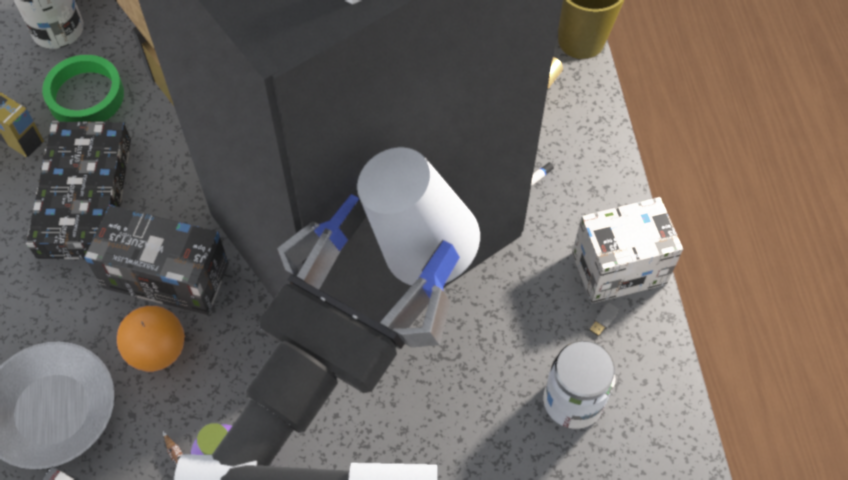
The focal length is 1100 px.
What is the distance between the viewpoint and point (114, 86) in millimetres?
1362

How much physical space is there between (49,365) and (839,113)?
6.349ft

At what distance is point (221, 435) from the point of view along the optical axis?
1.027 m

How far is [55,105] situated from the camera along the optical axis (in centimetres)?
134.8

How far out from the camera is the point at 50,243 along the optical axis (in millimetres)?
1240

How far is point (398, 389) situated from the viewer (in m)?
1.198

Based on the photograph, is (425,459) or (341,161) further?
(425,459)

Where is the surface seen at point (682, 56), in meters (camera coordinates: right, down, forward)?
(0.610, -0.433, 2.585)

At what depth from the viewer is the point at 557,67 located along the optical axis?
1379mm

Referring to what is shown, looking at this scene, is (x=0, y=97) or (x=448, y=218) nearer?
(x=448, y=218)

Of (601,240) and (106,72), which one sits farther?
(106,72)

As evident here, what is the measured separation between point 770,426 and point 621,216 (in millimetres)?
1128

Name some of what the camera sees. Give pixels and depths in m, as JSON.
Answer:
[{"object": "cup", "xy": [414, 213], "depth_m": 0.853}]

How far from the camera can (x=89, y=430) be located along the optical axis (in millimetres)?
1162

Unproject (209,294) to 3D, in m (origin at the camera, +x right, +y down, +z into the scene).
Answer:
(-0.240, 0.061, 1.225)

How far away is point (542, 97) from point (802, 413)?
1.375 metres

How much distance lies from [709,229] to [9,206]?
1.532m

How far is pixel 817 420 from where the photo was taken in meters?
2.158
